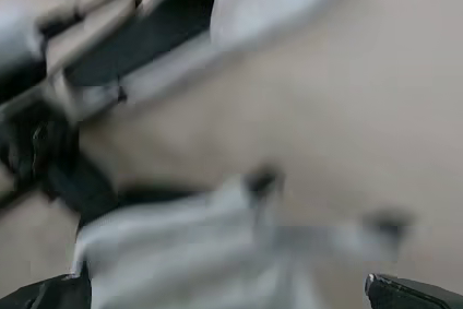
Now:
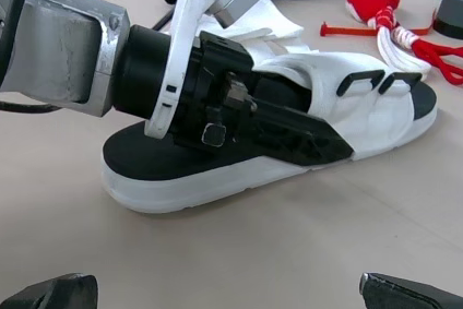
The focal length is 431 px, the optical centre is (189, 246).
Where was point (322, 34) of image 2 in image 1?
out of view
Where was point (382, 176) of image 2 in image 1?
[306, 47]
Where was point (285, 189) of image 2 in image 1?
[224, 77]
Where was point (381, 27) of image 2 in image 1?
out of view
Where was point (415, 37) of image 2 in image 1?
out of view
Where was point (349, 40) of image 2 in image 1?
out of view
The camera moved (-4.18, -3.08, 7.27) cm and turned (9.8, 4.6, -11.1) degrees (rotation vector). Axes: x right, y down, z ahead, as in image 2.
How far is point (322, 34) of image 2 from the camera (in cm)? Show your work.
Same point in image 1: out of view, so can't triangulate
Depth by eye ≈ 45.3 cm
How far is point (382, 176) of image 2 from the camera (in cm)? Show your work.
Same point in image 1: (306, 47)
Lens distortion: small
Without the rotation = (306, 47) rotated by (-9.8, -4.6, 11.1) degrees = (291, 154)
Disparity in x = 291 − 382 = -91 px
Pixels from centre = 291 − 189 = 102 px
Depth = (focal length × move right − pixels from centre × move ahead) ÷ disparity = (431 × (-4.18) − 102 × 7.27) ÷ (-91) = (-1801.58 − 741.54) ÷ (-91) = -2543.12 ÷ (-91) = 27.9 cm
